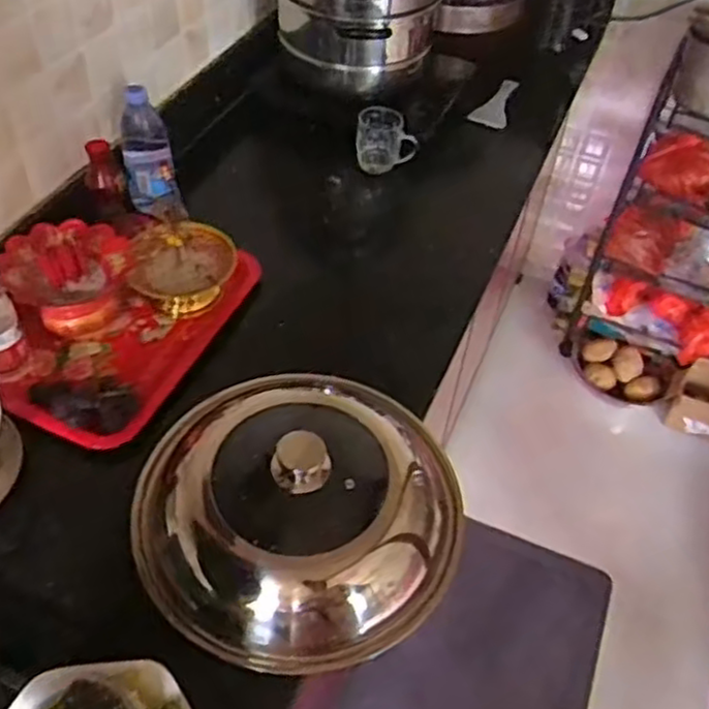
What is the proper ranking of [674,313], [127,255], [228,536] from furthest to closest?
[674,313], [127,255], [228,536]

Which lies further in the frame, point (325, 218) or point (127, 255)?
point (325, 218)

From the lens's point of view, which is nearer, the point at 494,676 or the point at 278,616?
the point at 278,616

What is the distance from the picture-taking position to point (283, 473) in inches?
30.68

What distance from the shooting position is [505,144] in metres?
1.40

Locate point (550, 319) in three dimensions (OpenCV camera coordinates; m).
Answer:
(0.601, -0.106, 2.252)

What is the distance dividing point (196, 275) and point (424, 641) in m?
1.09

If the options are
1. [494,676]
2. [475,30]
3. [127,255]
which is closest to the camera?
[127,255]

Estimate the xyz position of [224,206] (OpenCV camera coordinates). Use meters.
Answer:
(-0.275, -0.315, 1.557)

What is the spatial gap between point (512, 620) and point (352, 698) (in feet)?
1.30

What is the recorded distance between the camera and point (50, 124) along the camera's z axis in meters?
0.98

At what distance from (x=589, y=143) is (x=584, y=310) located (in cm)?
47.6

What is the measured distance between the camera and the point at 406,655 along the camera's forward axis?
5.514 ft

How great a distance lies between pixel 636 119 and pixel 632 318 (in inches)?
21.55

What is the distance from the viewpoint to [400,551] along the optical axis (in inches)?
33.43

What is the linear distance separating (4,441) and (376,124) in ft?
2.56

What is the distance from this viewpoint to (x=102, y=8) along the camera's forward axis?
3.239 ft

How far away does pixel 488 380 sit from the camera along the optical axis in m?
2.07

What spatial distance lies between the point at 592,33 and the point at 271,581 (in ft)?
4.61

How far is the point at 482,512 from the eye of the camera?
6.609 feet

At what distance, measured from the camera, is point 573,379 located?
2.14 m

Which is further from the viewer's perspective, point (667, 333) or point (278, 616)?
point (667, 333)

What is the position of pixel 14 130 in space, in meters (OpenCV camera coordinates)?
(-0.428, -0.282, 0.926)
